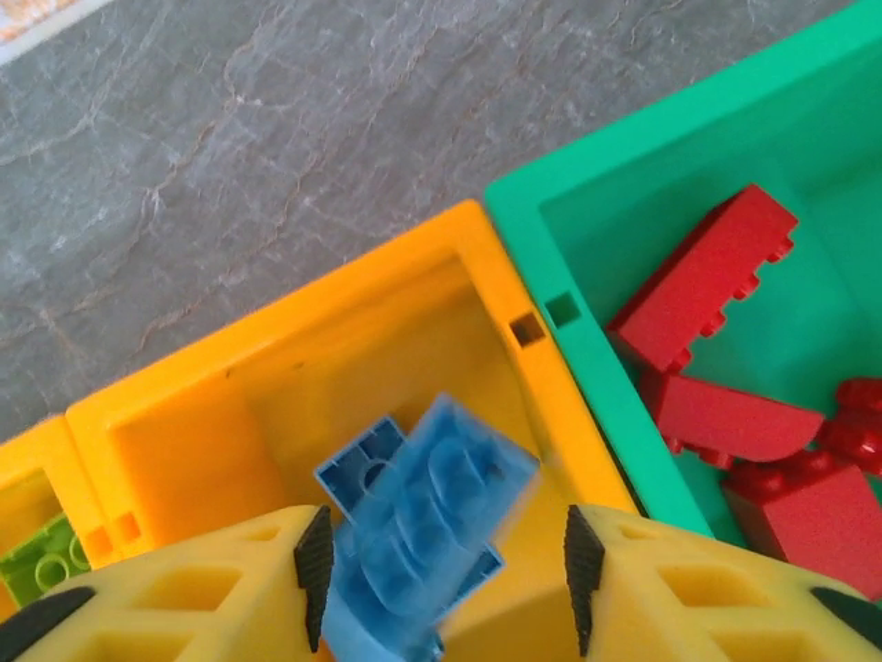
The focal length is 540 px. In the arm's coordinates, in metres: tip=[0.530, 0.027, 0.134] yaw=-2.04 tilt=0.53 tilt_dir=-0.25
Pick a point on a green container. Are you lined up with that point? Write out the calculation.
Green container: at (678, 168)
Going straight down, the gripper lands at: (473, 467)
Gap right in the image: about 0.060 m
Gap up in the image: about 0.084 m
Image right, in the arm's axes = (cos(yaw), sin(yaw)) = (cos(-2.04), sin(-2.04)) = (-0.452, -0.892)
Image up, in the arm's axes = (-sin(yaw), cos(yaw)) = (0.892, -0.452)
Move = gap right * image right + gap up * image up = 0.060 * (-0.452, -0.892) + 0.084 * (0.892, -0.452) = (0.048, -0.091) m
Target = tip + move = (0.530, 0.027) + (0.048, -0.091) = (0.578, -0.064) m
Length of the move = sqrt(0.048^2 + (-0.091)^2) = 0.103 m
Lined up (within 0.02 m)? 0.103 >= 0.02, so no
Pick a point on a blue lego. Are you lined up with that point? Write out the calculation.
Blue lego: at (427, 510)
Going straight down, the gripper lands at: (473, 467)
Gap right in the image: about -0.013 m
Gap up in the image: about -0.012 m
Image right, in the arm's axes = (cos(yaw), sin(yaw)) = (cos(-2.04), sin(-2.04)) = (-0.452, -0.892)
Image up, in the arm's axes = (-sin(yaw), cos(yaw)) = (0.892, -0.452)
Move = gap right * image right + gap up * image up = -0.013 * (-0.452, -0.892) + (-0.012) * (0.892, -0.452) = (-0.005, 0.017) m
Target = tip + move = (0.530, 0.027) + (-0.005, 0.017) = (0.525, 0.044) m
Length of the move = sqrt((-0.005)^2 + 0.017^2) = 0.018 m
Lined up (within 0.02 m)? 0.018 < 0.02, so yes
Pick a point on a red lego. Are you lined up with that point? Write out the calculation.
Red lego: at (711, 268)
Going straight down, the gripper lands at: (473, 467)
Gap right in the image: about 0.073 m
Gap up in the image: about 0.057 m
Image right, in the arm's axes = (cos(yaw), sin(yaw)) = (cos(-2.04), sin(-2.04)) = (-0.452, -0.892)
Image up, in the arm's axes = (-sin(yaw), cos(yaw)) = (0.892, -0.452)
Move = gap right * image right + gap up * image up = 0.073 * (-0.452, -0.892) + 0.057 * (0.892, -0.452) = (0.018, -0.091) m
Target = tip + move = (0.530, 0.027) + (0.018, -0.091) = (0.548, -0.064) m
Length of the move = sqrt(0.018^2 + (-0.091)^2) = 0.093 m
Lined up (within 0.02 m)? 0.093 >= 0.02, so no
